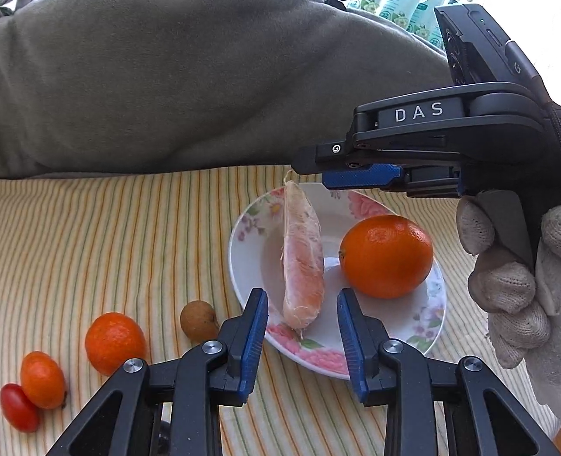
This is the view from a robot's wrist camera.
Input: How far away from the viewer does the surface at (203,55) sit? Roughly is fine.
Output: 175 millimeters.
Input: distance from camera to the surface at (120,271)? Roughly is fine.
Output: 176 millimeters.
Input: does the surface at (213,169) exceed 180 millimeters in distance from the camera
Output: Yep.
Input: Depth of the surface at (479,321) from the viewer? Roughly is fine.
Output: 207 millimeters.
